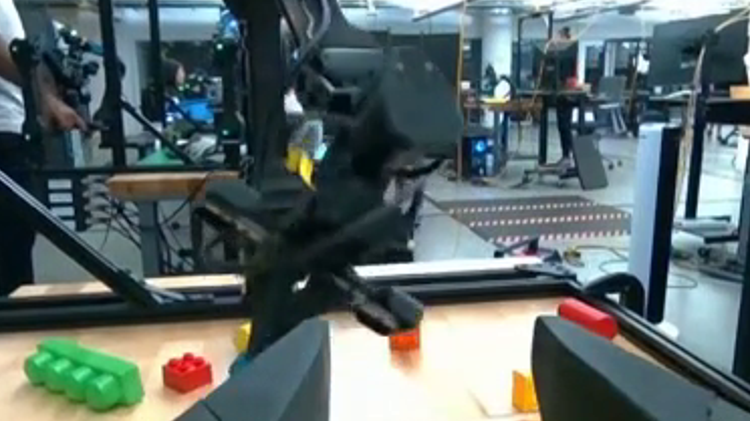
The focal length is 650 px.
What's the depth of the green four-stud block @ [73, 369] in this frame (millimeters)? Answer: 601 mm.
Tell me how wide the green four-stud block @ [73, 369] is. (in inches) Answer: 1.9 in.
